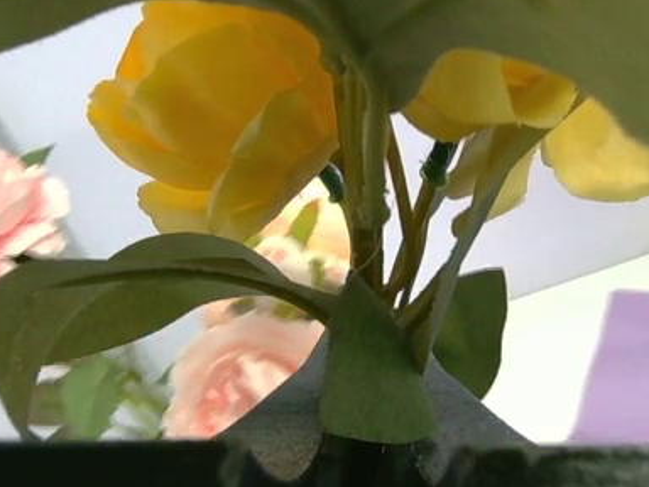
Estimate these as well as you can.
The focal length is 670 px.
Q1. Is the spot at (414, 396) nearer the camera than the spot at (560, 406), or is it the reverse?
A1. The spot at (414, 396)

Q2. How much farther from the camera is the spot at (26, 70) than the spot at (639, 73)?
A2. Approx. 610 millimeters

Q3. How far is the spot at (401, 438) away from the spot at (639, 73)?
A3. Approx. 50 millimeters

Q4. For the spot at (401, 438) and the spot at (169, 112), whose distance to the camera is larger?
A4. The spot at (169, 112)

Q5. Please tell me the depth of the spot at (276, 117) as seen from the camera.
A5. Approx. 103 millimeters

